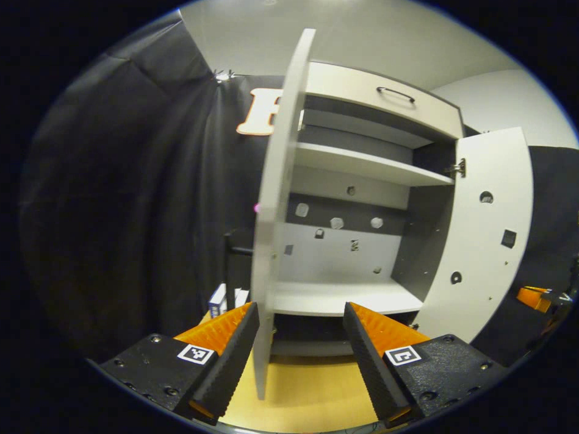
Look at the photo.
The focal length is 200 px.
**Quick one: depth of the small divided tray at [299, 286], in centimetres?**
not found

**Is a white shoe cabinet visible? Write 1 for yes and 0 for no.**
1

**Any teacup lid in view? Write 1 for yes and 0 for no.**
0

